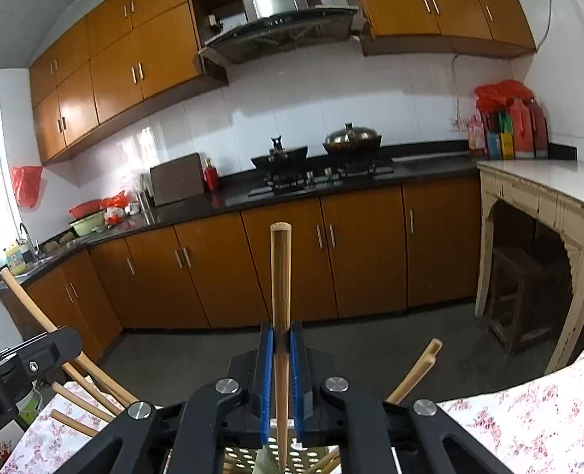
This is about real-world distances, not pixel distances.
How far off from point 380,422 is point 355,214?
1.239 meters

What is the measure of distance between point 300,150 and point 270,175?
22.9 centimetres

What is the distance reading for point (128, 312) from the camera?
5.465 ft

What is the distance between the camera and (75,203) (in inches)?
78.42

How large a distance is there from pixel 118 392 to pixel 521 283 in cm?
119.7

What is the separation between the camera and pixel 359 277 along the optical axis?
1372 mm

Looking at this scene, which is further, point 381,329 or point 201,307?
point 201,307

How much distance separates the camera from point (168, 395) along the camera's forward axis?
1.154 m

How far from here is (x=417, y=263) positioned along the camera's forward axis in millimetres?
1307

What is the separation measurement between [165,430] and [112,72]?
199.5 centimetres

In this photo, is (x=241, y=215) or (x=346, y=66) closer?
(x=241, y=215)

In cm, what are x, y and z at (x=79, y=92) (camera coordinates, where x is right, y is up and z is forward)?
(-144.7, 104.4, 136.7)

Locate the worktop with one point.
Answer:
(559, 433)

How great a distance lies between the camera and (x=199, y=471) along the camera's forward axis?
0.043 meters

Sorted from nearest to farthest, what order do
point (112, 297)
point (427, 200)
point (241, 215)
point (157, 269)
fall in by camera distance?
point (427, 200) → point (241, 215) → point (157, 269) → point (112, 297)

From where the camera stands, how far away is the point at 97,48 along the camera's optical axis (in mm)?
1244

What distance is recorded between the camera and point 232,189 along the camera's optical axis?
1.689 m

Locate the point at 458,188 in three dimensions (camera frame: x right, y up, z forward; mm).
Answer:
(768, 237, 1146)
